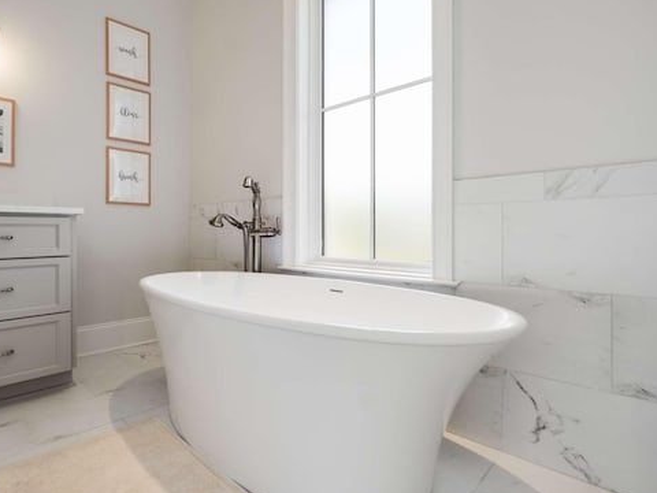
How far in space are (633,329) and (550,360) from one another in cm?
23

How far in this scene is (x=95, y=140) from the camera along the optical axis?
2.13 metres

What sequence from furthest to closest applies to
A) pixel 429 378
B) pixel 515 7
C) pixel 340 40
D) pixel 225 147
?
pixel 225 147 → pixel 340 40 → pixel 515 7 → pixel 429 378

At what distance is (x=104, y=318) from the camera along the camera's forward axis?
2.24m

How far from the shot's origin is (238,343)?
1002mm

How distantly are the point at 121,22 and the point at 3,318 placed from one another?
1.89m

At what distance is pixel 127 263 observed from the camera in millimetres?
2322

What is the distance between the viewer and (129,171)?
90.2 inches

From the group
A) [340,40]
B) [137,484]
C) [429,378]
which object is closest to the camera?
[429,378]

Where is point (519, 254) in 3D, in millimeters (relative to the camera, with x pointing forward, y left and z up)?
(1312, -623, -22)

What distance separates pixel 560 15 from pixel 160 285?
1695 mm

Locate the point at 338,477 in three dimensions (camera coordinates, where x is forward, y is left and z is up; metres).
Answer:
(0.95, -0.02, -0.57)

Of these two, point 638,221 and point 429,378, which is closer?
point 429,378

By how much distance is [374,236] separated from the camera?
1.88 m

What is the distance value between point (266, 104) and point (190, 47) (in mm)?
1005

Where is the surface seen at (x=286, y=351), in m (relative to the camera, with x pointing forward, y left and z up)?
(0.92, 0.11, -0.25)

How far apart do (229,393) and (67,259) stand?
111 cm

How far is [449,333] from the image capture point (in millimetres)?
792

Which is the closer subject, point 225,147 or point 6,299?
point 6,299

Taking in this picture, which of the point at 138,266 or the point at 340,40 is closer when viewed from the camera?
the point at 340,40

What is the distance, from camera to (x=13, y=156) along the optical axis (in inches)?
72.0

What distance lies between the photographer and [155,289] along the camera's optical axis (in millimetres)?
1263

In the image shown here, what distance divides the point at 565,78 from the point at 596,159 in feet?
0.88
